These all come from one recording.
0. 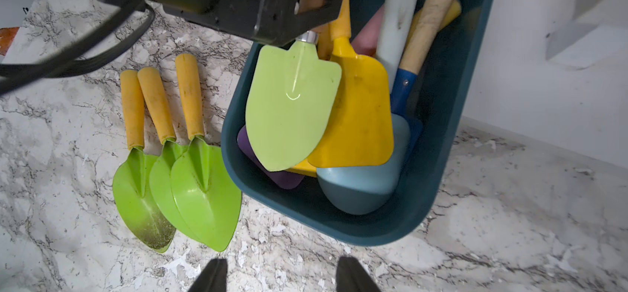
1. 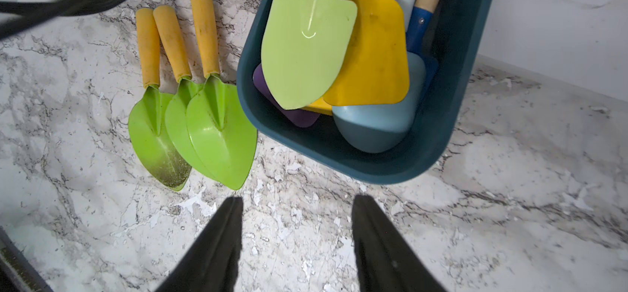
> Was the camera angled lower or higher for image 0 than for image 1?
higher
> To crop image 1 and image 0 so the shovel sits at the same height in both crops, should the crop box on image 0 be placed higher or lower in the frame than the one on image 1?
lower
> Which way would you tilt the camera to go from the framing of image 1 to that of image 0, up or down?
up
